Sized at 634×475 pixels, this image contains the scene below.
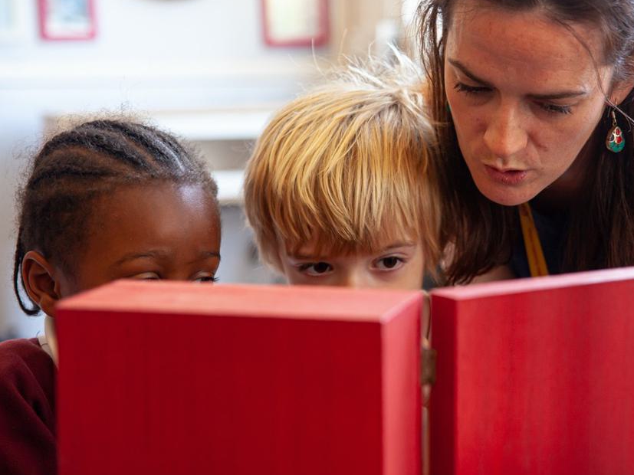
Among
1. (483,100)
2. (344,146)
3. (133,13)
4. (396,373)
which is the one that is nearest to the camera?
(396,373)

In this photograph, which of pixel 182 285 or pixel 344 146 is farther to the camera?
pixel 344 146

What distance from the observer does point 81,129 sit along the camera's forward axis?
3.73ft

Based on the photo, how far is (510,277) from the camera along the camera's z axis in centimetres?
143

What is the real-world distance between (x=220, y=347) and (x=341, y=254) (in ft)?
2.01

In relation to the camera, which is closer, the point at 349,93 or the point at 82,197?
the point at 82,197

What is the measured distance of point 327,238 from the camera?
1176 mm

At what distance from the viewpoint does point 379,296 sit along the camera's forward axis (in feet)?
2.00

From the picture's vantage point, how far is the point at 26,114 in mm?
3584

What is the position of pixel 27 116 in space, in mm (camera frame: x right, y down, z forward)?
(-1166, -488, 3588)

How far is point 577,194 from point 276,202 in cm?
43

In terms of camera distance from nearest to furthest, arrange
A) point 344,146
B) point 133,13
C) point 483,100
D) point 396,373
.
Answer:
point 396,373
point 483,100
point 344,146
point 133,13

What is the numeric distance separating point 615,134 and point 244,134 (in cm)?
249

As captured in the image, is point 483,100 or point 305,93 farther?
point 305,93

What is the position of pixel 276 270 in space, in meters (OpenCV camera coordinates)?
(-0.06, 0.05, 1.36)

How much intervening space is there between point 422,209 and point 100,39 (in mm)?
2738

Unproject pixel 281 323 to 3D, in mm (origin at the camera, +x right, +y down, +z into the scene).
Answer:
(-23, 56, 566)

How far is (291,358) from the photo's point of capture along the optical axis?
0.57 m

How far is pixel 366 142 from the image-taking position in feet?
3.97

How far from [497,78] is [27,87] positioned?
3.00 meters

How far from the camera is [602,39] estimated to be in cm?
96

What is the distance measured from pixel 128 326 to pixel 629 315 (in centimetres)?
38

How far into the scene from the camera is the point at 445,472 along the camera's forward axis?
650 mm
